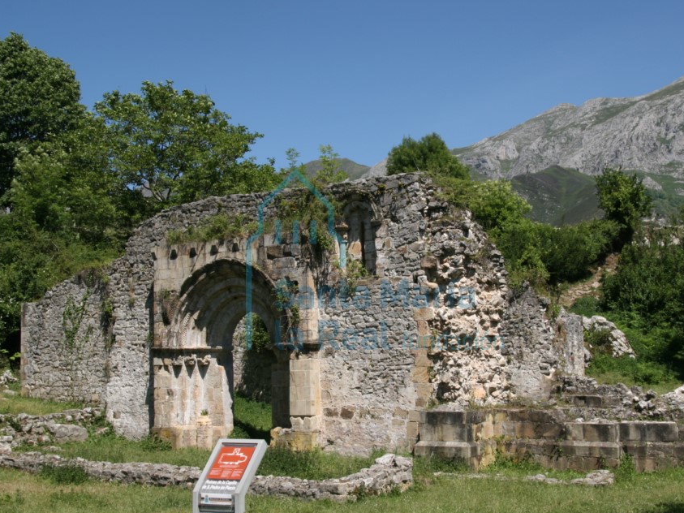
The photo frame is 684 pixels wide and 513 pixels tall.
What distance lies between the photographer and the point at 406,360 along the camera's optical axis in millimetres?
13223

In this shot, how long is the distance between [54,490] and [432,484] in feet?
17.5

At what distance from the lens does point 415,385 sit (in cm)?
1305

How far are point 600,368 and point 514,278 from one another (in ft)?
27.0

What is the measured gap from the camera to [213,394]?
53.9 ft

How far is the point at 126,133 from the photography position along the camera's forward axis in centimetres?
2845

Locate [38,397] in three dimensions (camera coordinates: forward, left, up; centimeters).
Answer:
(1980, 779, -362)

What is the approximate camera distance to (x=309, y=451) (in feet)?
44.4

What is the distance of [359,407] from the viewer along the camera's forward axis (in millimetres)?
13709

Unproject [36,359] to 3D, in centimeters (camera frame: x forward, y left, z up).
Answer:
(2001, 791, -267)

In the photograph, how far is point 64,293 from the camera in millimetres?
19494

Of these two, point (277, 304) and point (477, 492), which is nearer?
point (477, 492)

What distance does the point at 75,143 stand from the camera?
95.5 feet

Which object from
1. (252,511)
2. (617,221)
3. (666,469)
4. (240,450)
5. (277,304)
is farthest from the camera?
(617,221)

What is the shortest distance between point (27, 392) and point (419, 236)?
40.4 feet

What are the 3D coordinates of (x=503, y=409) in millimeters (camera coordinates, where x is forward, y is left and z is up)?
(12534, -2700, -2557)

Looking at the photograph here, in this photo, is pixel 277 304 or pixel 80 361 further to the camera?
pixel 80 361

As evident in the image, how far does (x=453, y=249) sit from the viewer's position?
13208 mm

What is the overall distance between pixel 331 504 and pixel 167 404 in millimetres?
7601

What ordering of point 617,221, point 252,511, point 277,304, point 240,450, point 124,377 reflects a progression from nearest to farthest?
1. point 240,450
2. point 252,511
3. point 277,304
4. point 124,377
5. point 617,221

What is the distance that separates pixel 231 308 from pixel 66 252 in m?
9.40

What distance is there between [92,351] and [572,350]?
12215 millimetres

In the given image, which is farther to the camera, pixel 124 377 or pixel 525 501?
pixel 124 377
